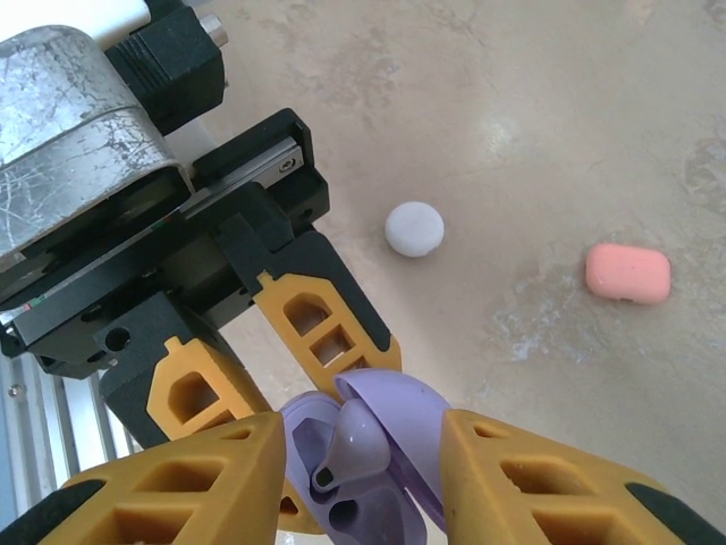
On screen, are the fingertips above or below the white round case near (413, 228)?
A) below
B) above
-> A) below
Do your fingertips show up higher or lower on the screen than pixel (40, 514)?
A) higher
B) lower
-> A) higher
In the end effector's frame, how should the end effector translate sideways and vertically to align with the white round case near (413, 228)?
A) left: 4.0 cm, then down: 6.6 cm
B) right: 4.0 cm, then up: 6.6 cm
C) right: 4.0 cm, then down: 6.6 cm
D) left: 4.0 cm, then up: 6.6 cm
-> C) right: 4.0 cm, then down: 6.6 cm
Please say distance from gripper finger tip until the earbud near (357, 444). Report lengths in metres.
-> 0.006 m
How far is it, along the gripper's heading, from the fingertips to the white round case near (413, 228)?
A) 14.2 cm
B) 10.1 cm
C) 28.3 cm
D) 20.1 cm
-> C) 28.3 cm
